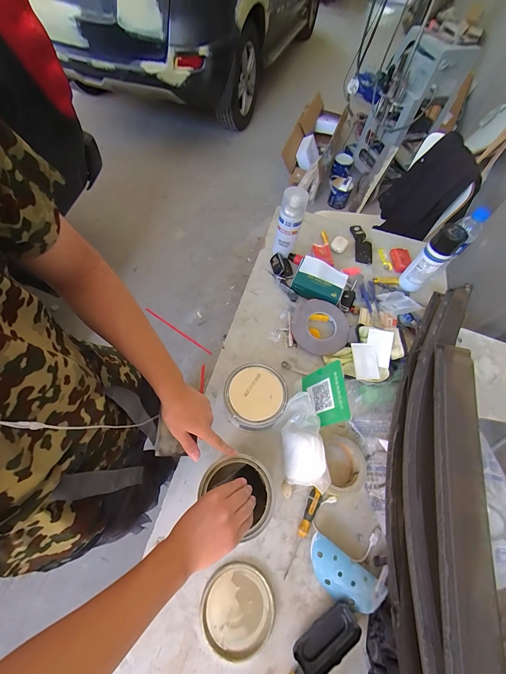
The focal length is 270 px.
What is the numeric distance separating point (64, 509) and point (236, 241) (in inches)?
67.31

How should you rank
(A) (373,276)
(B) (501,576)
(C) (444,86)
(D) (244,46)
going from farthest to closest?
(D) (244,46)
(C) (444,86)
(A) (373,276)
(B) (501,576)

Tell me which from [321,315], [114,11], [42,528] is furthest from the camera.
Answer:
[114,11]

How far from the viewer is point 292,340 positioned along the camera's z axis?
691 mm

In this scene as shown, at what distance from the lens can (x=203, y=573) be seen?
0.482 m

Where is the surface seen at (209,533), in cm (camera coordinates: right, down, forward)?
(-6.1, 27.4, 38.2)

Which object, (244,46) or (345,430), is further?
(244,46)

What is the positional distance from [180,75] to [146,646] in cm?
251.9

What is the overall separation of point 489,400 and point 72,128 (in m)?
1.848

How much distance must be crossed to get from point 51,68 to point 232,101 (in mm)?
1572

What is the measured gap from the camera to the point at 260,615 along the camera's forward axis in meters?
0.453

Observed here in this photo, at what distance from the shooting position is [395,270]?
2.798ft

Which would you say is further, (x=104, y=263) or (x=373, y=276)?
(x=373, y=276)

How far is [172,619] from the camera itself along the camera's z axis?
44.9 cm

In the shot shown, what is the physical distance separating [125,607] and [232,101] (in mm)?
2832

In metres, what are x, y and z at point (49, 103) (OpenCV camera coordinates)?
(-0.715, -0.823, 0.964)

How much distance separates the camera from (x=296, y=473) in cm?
50.2

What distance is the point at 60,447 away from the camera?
31.0 centimetres

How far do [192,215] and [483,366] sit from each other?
1798mm

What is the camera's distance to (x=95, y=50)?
5.496 ft

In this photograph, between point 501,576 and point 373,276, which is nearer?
point 501,576

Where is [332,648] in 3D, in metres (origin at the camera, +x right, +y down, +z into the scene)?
(0.126, 0.495, 0.435)

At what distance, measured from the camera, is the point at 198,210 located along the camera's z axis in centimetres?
189.3
